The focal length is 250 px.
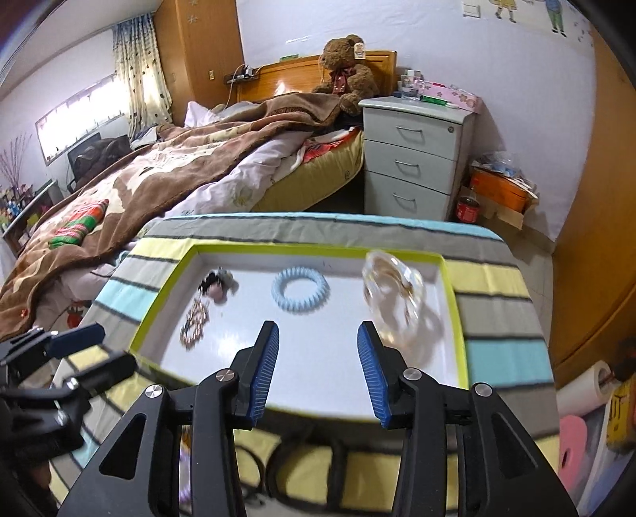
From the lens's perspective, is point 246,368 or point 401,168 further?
point 401,168

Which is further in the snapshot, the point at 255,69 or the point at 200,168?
the point at 255,69

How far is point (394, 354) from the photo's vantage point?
0.088 m

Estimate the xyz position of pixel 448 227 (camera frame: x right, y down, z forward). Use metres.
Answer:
(0.184, -0.055, 0.301)

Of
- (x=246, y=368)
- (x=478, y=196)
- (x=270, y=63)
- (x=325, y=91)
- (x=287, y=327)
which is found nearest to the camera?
(x=246, y=368)

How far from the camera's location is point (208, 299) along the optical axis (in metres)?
0.246

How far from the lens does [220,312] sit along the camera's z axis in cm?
23.3

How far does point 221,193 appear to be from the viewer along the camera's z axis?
0.576 metres

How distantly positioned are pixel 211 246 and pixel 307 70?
158.1 cm

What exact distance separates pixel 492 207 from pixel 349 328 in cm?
102.2

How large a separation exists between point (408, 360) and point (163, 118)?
2915 mm

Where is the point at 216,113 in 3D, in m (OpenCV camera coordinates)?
(-0.768, -1.178, 1.501)

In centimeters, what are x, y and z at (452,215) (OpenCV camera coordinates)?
(59.0, -22.4, 92.7)

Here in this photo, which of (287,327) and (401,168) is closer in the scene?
(287,327)

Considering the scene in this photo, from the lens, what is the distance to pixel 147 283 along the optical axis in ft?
0.905

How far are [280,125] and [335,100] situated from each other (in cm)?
38.6

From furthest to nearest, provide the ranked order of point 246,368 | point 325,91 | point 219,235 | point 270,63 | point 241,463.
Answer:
point 270,63
point 325,91
point 219,235
point 241,463
point 246,368

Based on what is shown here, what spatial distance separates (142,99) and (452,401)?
2968mm

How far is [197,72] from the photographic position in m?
1.366

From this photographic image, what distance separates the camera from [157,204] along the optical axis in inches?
21.67

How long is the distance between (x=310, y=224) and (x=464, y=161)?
3.023 feet

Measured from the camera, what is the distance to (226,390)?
0.224 ft

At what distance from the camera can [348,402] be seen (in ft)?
0.536
